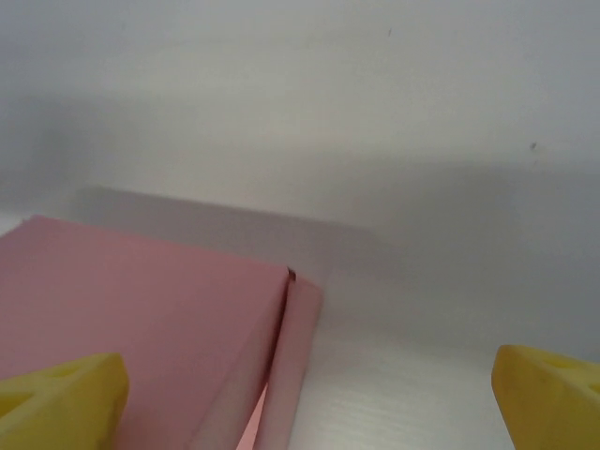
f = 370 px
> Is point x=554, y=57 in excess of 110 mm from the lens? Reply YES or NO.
YES
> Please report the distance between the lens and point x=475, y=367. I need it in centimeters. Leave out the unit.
14.6
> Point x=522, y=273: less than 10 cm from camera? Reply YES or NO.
NO
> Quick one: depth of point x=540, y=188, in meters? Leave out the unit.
0.154
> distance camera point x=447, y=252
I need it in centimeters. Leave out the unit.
15.9
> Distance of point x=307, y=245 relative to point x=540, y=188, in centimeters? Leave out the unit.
10.4
